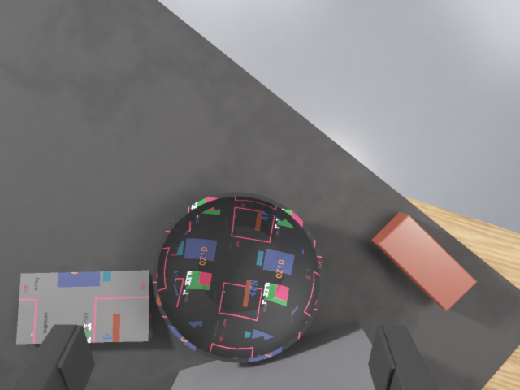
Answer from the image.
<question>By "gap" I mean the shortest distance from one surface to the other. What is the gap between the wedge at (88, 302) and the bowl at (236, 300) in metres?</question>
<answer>approximately 0.027 m</answer>
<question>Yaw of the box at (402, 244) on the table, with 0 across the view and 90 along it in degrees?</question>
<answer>approximately 44 degrees</answer>
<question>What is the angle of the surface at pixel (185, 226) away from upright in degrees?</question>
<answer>approximately 36 degrees</answer>
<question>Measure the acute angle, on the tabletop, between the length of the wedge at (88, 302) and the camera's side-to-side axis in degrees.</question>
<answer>approximately 2 degrees</answer>
